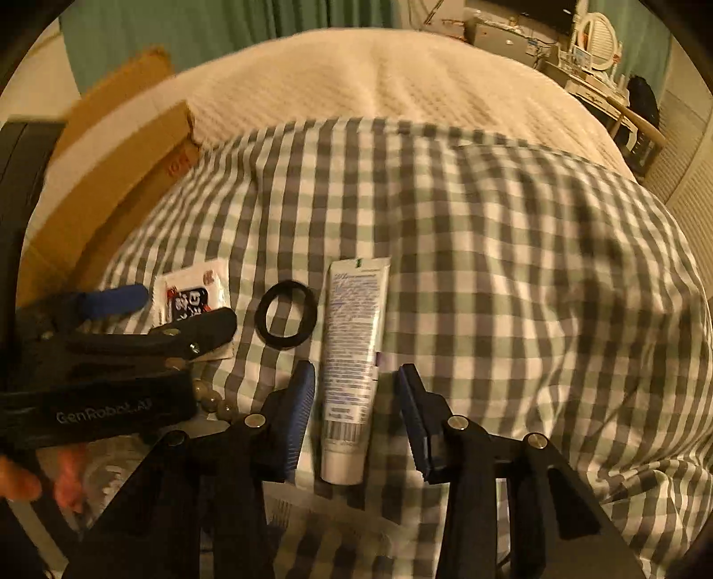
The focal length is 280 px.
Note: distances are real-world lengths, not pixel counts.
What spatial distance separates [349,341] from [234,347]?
0.223ft

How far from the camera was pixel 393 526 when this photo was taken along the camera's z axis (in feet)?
0.31

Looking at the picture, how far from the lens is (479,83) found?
22.0 centimetres

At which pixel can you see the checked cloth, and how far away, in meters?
(490, 267), 0.124 meters

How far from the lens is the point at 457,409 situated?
0.11m

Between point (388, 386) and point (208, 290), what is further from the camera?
point (208, 290)

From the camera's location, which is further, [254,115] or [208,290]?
[254,115]

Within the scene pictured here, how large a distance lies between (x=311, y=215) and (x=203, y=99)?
0.25m

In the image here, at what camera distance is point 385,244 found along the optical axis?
15.1 cm

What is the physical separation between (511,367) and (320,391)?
0.10m

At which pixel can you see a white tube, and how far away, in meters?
(354, 356), 0.131 meters

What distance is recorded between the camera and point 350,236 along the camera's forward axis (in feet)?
0.51

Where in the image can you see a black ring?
[288, 319]

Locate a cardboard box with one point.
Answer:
(112,169)

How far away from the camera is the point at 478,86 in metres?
0.22

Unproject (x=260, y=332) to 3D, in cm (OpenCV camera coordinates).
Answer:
(-5.3, 2.0, 14.8)

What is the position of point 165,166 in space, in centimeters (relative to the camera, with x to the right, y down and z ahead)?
(-18.4, -12.8, 19.8)

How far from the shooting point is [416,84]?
0.22m

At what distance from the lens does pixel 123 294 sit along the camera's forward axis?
0.470ft

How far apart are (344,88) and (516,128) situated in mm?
180

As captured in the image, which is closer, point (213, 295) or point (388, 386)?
point (388, 386)
